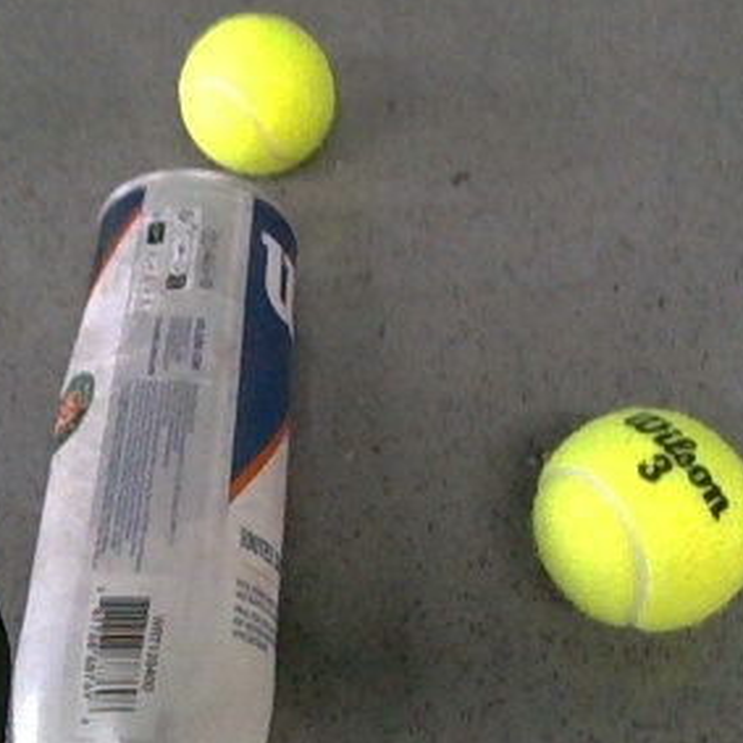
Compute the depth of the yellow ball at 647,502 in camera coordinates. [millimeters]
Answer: 288 millimeters.
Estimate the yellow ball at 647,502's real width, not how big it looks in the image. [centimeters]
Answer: 6.3 centimeters.
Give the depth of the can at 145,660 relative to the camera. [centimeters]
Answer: 27.0 centimeters.
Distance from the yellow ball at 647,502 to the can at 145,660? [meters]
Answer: 0.141 meters.
